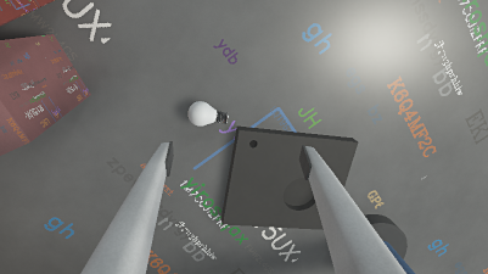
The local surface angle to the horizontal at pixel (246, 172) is 0°.
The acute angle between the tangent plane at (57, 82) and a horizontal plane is 90°.
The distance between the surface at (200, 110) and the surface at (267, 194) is 12 cm.
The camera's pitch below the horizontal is 66°.
